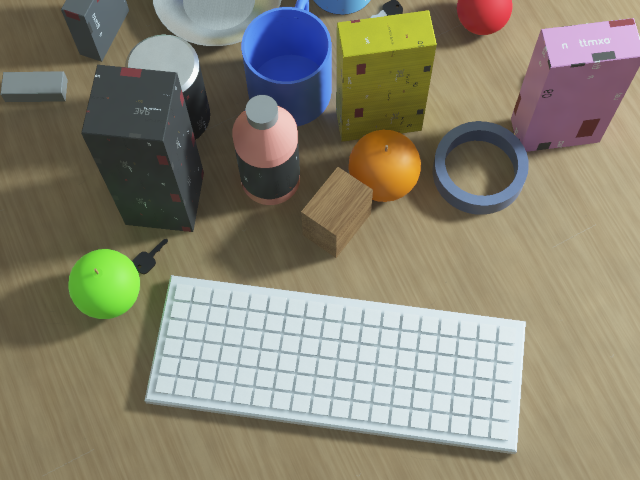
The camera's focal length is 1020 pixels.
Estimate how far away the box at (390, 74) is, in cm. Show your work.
Real span ~ 9.4 cm
Edge pixels: (336, 82), (431, 69)
Apparent span = sqrt((431 - 336)**2 + (82 - 69)**2) = 96 px
Depth = focal length * real span / apparent span = 1020 * 9.4 / 96 = 99.9 cm
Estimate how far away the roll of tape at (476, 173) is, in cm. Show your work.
Real span ~ 10.1 cm
Edge pixels: (459, 209), (500, 126)
Apparent span = sqrt((500 - 459)**2 + (209 - 126)**2) = 93 px
Depth = focal length * real span / apparent span = 1020 * 10.1 / 93 = 110.8 cm
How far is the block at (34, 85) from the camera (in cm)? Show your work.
Real span ~ 3.2 cm
Edge pixels: (34, 72), (34, 101)
Apparent span = 101 - 72 = 29 px
Depth = focal length * real span / apparent span = 1020 * 3.2 / 29 = 112.6 cm
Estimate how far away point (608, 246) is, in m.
1.053
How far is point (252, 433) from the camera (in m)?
0.985
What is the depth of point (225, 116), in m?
1.115
